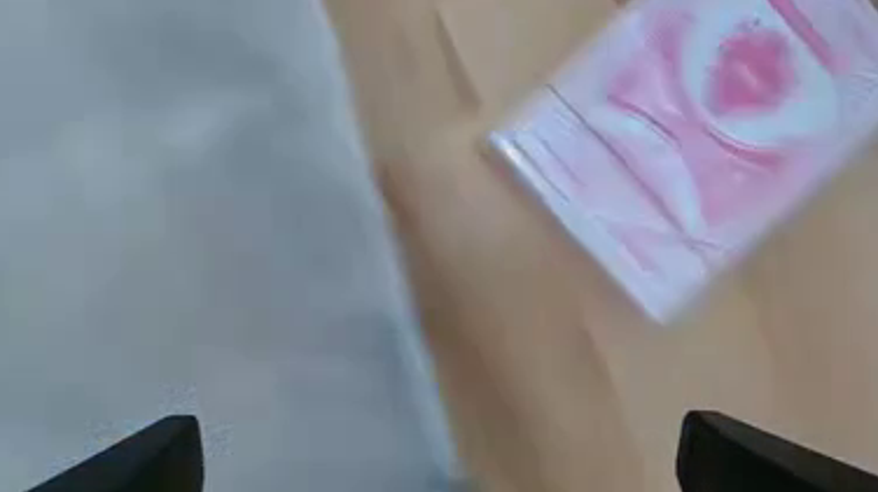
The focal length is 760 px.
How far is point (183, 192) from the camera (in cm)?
20.0
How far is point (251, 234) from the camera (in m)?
0.20
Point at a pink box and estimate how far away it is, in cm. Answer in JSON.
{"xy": [711, 108], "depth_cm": 18.7}
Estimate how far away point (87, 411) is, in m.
0.20
